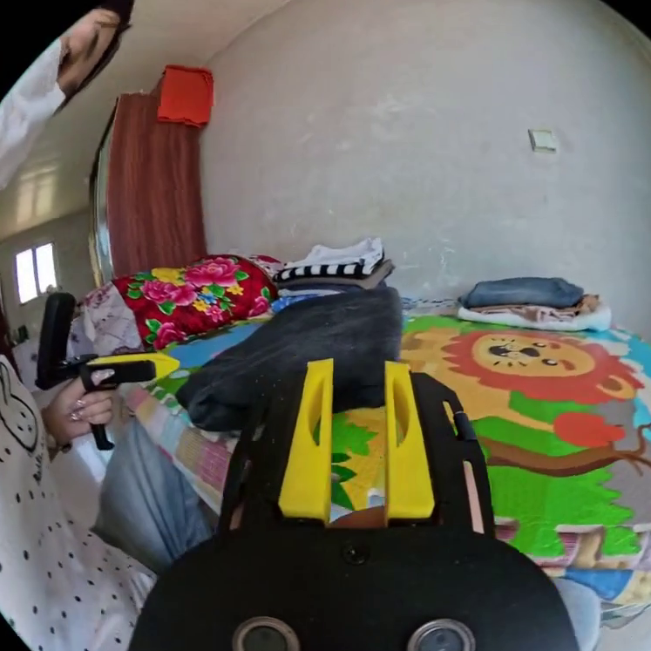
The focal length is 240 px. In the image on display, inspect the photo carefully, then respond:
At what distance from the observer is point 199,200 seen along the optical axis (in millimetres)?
1538

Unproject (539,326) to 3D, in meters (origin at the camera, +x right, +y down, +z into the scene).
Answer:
(0.539, -0.020, 0.474)

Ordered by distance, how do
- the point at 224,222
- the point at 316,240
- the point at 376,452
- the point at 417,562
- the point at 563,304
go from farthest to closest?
1. the point at 224,222
2. the point at 316,240
3. the point at 563,304
4. the point at 376,452
5. the point at 417,562

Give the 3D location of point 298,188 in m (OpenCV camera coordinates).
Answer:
(-0.152, -0.706, 1.178)

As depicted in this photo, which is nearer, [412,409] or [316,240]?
[412,409]

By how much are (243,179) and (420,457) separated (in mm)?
1679

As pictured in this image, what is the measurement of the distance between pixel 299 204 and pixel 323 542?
53.08 inches

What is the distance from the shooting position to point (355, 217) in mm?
1067

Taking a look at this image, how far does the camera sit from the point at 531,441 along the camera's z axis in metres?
0.162

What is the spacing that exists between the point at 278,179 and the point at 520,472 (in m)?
1.484

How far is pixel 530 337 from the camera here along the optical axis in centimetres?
42.5

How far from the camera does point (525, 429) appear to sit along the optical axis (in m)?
0.180

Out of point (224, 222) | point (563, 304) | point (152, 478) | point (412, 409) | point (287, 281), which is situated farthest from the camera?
point (224, 222)

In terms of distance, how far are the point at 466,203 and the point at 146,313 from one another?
1209 mm

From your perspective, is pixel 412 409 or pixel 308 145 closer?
pixel 412 409

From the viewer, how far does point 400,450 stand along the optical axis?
0.215 ft

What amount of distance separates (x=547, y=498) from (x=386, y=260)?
100.0 centimetres

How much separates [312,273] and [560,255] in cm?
95.1

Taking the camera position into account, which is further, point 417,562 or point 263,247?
point 263,247

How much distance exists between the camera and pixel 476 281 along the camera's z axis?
85.9cm

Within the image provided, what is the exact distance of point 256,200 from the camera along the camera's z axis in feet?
4.384

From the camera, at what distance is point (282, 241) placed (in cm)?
131.5

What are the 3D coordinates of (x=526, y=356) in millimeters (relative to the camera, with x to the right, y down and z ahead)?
(357, 42, 339)
